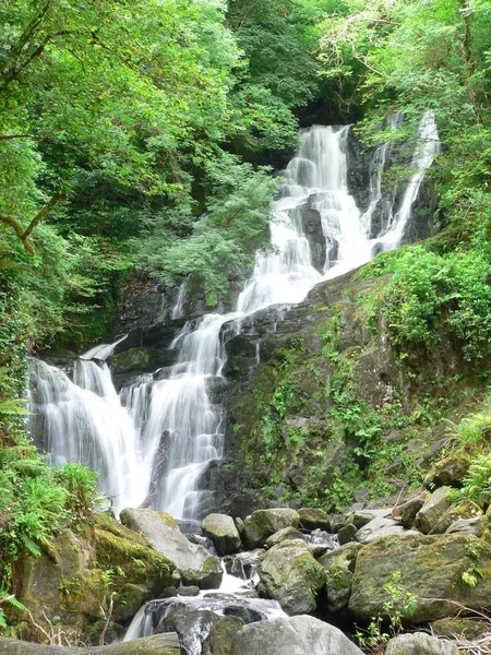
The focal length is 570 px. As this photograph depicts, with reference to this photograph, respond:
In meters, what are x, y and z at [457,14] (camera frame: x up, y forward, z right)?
(7.45, 13.54, 5.06)

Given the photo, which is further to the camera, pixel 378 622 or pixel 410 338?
pixel 410 338

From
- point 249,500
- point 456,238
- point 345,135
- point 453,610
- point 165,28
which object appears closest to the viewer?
point 453,610

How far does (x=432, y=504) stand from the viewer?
7328 millimetres

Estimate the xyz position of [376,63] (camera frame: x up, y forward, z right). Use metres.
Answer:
(7.92, 17.06, 3.95)

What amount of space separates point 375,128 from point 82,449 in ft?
50.7

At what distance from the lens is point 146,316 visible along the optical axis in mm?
17312

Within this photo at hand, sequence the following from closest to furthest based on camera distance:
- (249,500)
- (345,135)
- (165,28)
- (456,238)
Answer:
1. (165,28)
2. (249,500)
3. (456,238)
4. (345,135)

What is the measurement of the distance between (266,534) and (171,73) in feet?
22.6

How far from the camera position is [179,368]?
47.6 ft

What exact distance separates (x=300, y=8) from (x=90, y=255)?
17.3 meters

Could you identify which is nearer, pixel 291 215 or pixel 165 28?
pixel 165 28

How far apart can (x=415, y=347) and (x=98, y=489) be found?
23.1ft

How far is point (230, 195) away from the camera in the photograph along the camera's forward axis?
49.7 feet

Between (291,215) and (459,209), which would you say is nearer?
(459,209)

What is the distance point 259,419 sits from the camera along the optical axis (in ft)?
40.9

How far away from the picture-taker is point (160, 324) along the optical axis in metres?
16.6

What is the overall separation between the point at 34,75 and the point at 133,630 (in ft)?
21.3

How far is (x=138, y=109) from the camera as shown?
768 centimetres

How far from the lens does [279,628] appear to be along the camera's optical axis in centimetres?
437

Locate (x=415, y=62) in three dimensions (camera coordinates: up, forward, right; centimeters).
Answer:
(655, 1405, 420)

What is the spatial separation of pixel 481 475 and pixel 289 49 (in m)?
20.4

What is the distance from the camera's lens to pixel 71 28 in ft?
19.0
